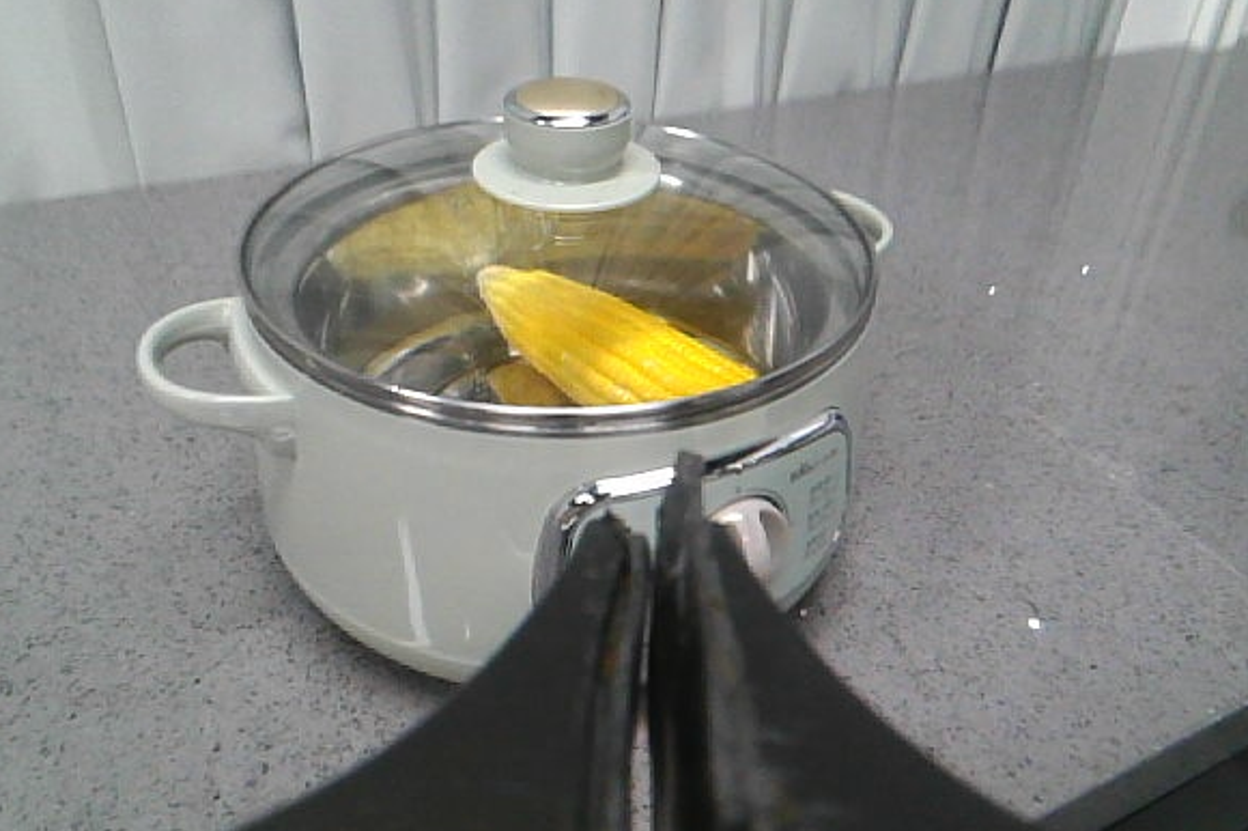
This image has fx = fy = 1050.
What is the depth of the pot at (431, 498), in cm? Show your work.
True size ≈ 22.1 cm
Edges: (253, 436), (873, 294)
Size in the image = √((873 − 253)² + (436 − 294)²) = 636 px
Distance from the camera = focal length × true size ÷ size in the image = 1050 × 22.1 ÷ 636 = 36.5 cm
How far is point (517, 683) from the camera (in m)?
0.082
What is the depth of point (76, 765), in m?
0.364
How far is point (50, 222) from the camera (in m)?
0.693
